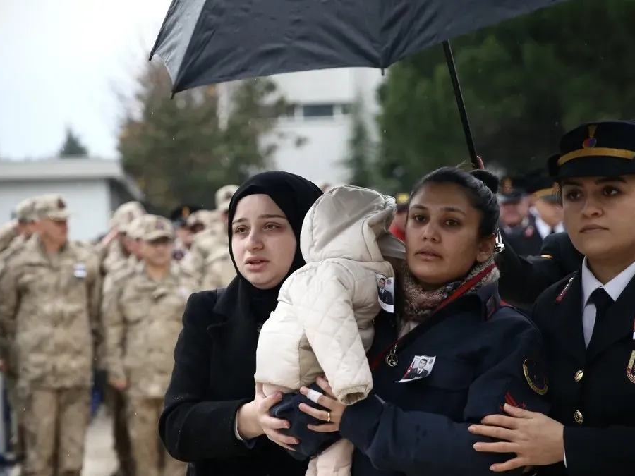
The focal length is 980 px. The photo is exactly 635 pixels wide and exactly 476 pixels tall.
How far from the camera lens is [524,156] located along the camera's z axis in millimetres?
21790

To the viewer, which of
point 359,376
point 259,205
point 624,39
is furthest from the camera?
point 624,39

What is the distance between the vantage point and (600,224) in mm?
2724

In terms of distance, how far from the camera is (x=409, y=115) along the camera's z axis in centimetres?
2228

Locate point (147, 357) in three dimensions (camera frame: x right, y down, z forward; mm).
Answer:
(-1354, 957, 7778)

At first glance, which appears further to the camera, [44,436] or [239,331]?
[44,436]

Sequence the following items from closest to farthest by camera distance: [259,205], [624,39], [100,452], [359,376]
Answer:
[359,376], [259,205], [100,452], [624,39]

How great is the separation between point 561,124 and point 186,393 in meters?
17.2

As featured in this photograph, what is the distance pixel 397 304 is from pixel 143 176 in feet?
92.2

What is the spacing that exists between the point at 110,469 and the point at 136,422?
4.65 feet

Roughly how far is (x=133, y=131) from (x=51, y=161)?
3.54 meters

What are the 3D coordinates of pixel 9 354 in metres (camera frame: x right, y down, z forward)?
(-2.55, 0.96, 8.04)

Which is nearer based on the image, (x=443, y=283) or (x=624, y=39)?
(x=443, y=283)

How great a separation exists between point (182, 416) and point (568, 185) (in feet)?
4.55

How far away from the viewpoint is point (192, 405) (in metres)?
3.13

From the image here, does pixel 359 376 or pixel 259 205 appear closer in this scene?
pixel 359 376

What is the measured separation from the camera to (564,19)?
18540mm

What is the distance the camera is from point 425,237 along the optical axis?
2.72 metres

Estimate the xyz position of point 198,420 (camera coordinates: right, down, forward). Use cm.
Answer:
(-37, 57, 305)

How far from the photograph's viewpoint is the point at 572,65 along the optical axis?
61.2ft

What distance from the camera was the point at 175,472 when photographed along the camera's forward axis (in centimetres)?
775

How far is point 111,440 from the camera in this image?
34.1 feet

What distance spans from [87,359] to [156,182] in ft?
74.2
